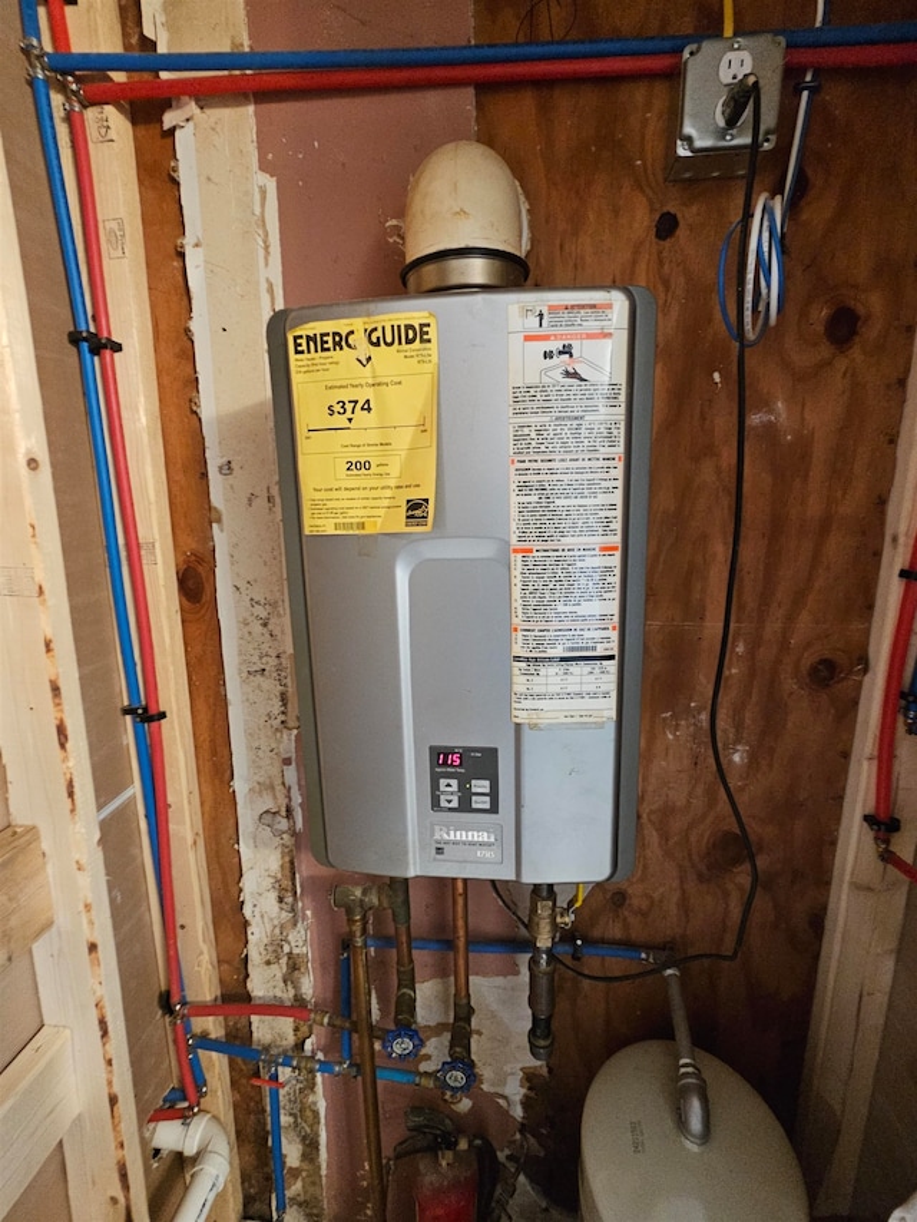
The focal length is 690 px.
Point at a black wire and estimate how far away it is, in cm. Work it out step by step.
Position in the image: (728, 618)
Endpoints: (685, 961), (757, 88)
Span in pixels = sqrt((757 - 685)**2 + (961 - 88)**2) = 876 px
Actual span ~ 102.2 cm
Distance from the camera = focal length * actual span / span in pixels = 690 * 102.2 / 876 = 80.5 cm
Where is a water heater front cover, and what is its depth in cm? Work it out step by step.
Position in the image: (470, 576)
Endpoints: (462, 292), (474, 877)
Span in pixels = sqrt((474 - 462)**2 + (877 - 292)**2) = 585 px
Actual span ~ 53.2 cm
Distance from the camera = focal length * actual span / span in pixels = 690 * 53.2 / 585 = 62.7 cm
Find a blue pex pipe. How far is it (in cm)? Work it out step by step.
Position in the image: (95, 427)
Endpoints: (23, 5), (159, 878)
Span in pixels = sqrt((159 - 23)**2 + (878 - 5)**2) = 884 px
Actual span ~ 99.5 cm
Distance from the camera = focal length * actual span / span in pixels = 690 * 99.5 / 884 = 77.7 cm
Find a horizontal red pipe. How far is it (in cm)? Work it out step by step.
Position in the image: (384, 79)
Endpoints: (83, 92), (677, 66)
Span in pixels = sqrt((677 - 83)**2 + (92 - 66)**2) = 595 px
Actual span ~ 62.8 cm
Distance from the camera = focal length * actual span / span in pixels = 690 * 62.8 / 595 = 72.8 cm
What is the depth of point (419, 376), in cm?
60.1
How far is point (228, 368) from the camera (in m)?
0.835
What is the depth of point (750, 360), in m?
0.792
